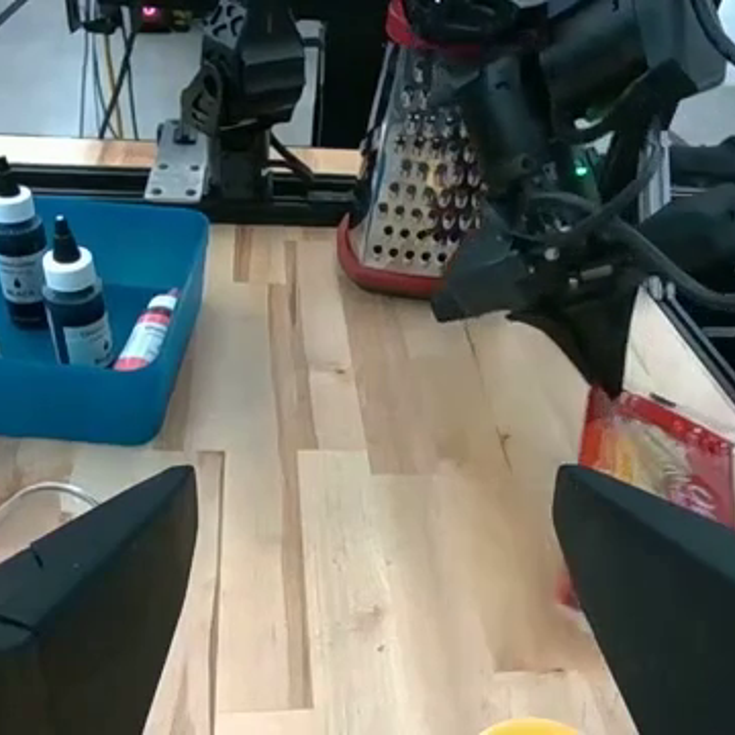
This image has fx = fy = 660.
Question: How far ahead of your fingertips is the packet, counting only the way the gripper faces?
1. 370 millimetres 2. 262 millimetres
Answer: 2.

Question: Check whether the packet lies right of the TCP.
1. Yes 2. No
Answer: 1.

